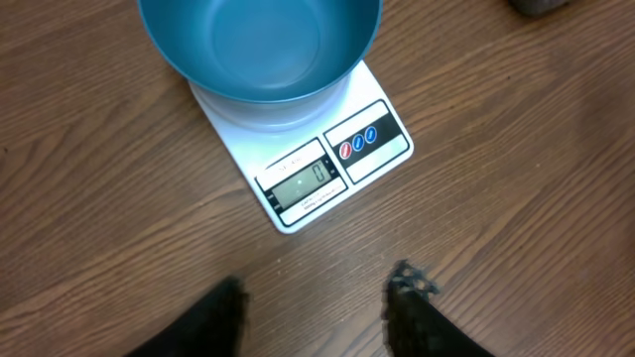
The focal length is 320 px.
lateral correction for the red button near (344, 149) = right
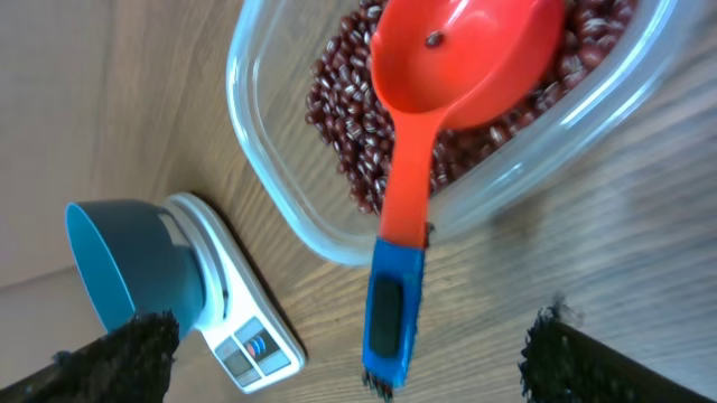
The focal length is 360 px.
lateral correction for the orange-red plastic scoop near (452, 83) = right
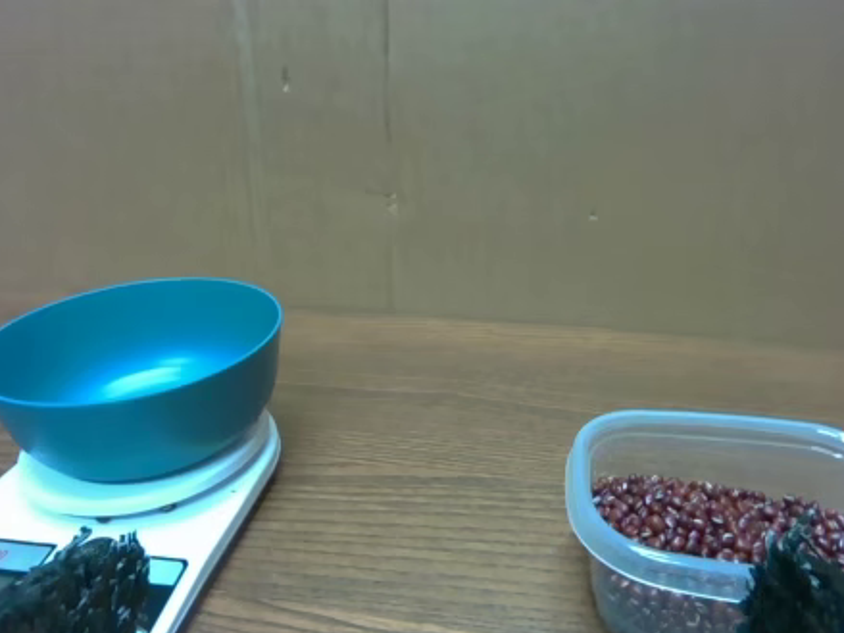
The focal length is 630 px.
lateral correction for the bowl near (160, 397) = left
